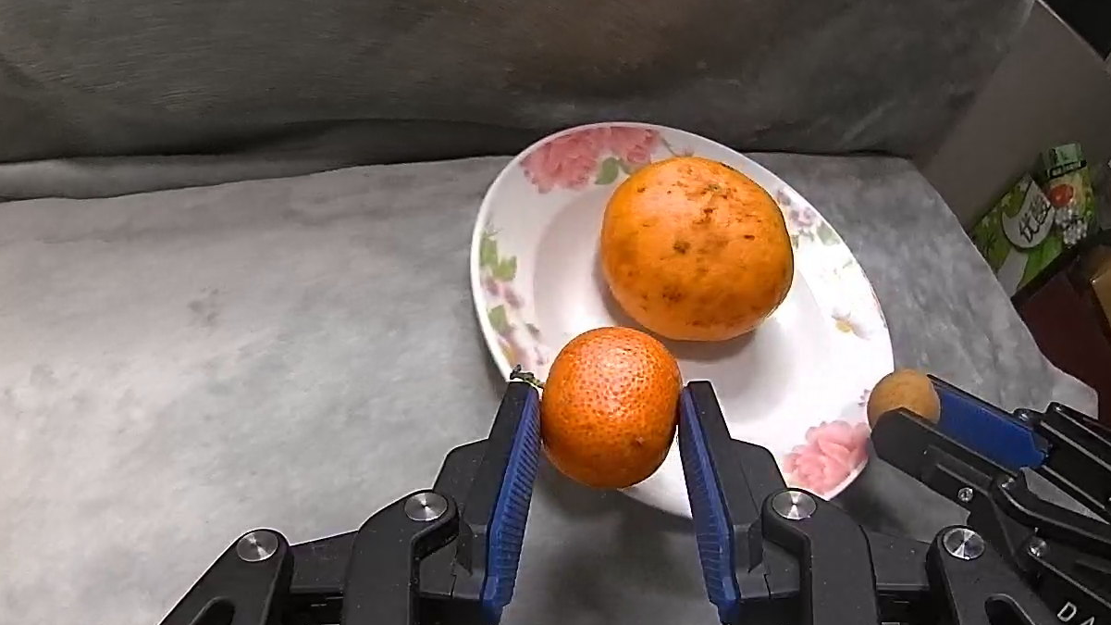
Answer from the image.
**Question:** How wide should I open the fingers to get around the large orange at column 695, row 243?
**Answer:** roughly 2.7 inches

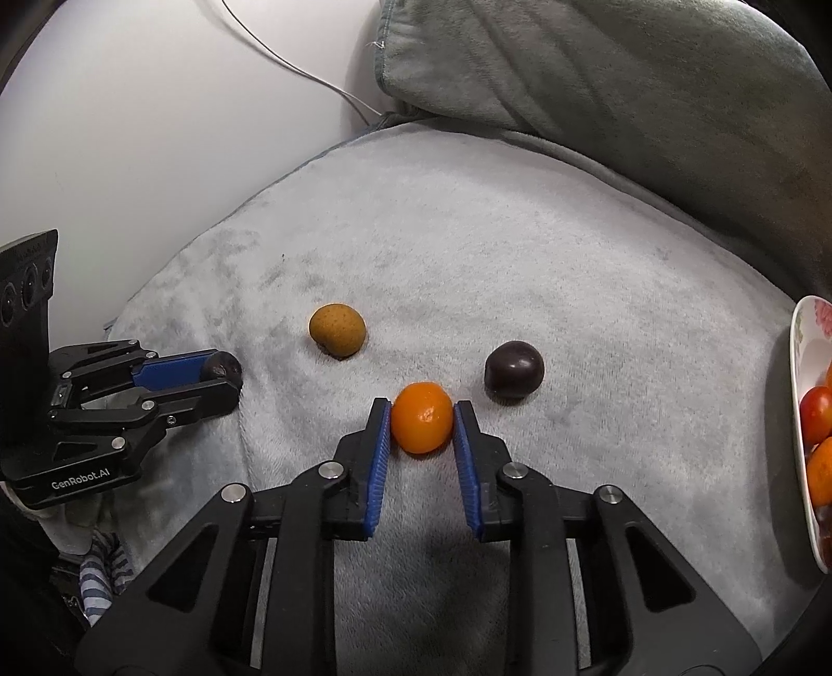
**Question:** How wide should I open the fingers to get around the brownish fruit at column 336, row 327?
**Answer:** roughly 1.1 inches

